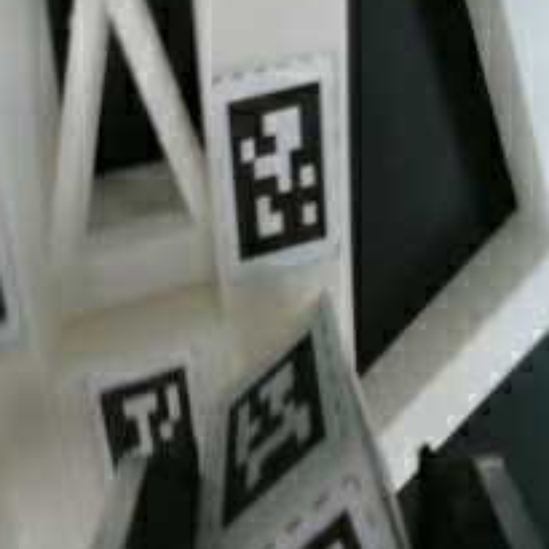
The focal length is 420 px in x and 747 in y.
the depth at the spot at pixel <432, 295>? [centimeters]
Roughly 21.6 centimeters from the viewpoint.

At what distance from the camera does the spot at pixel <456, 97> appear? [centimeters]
19.5 centimeters or so.

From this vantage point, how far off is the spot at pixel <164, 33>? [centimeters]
The depth is 17.8 centimeters.

